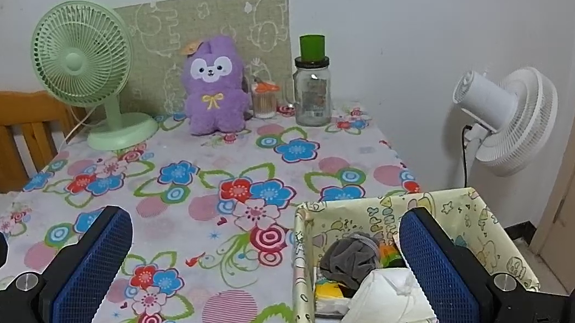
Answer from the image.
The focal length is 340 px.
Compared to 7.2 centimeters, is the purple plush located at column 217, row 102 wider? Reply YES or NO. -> YES
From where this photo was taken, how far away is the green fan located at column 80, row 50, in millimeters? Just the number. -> 545
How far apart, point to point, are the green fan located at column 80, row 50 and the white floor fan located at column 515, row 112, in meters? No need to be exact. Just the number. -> 0.95
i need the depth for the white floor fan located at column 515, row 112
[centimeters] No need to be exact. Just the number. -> 64
